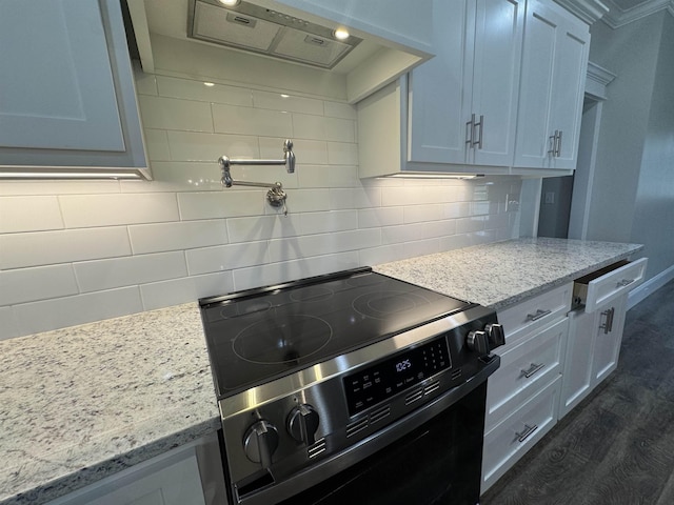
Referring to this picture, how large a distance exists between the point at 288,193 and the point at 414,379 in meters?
0.82

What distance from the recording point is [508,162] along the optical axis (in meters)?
1.33

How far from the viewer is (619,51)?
244 cm

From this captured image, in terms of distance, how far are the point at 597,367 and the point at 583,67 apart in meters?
1.66

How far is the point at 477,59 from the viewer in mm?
1128

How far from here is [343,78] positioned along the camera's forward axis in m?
1.20

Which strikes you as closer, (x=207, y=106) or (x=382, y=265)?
(x=207, y=106)

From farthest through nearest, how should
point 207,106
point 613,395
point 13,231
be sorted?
point 613,395 → point 207,106 → point 13,231

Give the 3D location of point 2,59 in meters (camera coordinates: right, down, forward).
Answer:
(-0.58, -0.33, 0.49)

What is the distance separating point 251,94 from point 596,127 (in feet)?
10.3

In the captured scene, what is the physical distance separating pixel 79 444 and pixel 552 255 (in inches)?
74.7

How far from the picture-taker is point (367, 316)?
0.87m

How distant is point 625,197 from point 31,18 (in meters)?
3.71

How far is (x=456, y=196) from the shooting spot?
1.62m

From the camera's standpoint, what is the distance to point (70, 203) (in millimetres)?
830

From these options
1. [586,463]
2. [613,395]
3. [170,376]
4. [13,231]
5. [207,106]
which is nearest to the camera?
[170,376]

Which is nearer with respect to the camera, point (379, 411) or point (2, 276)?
point (379, 411)

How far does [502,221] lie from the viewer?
193cm

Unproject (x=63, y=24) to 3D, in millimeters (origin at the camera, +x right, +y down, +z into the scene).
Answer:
(-504, -420, 523)

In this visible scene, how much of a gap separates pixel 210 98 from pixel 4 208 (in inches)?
25.7

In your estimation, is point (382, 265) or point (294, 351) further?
point (382, 265)

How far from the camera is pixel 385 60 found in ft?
3.19

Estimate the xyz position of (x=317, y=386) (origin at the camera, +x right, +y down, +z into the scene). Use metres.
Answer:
(-0.04, 0.26, 0.56)
